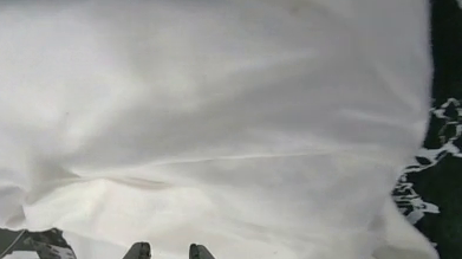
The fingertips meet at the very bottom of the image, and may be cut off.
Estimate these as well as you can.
[INFO] distance from fingertips to the white fabric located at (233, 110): 0.068 metres
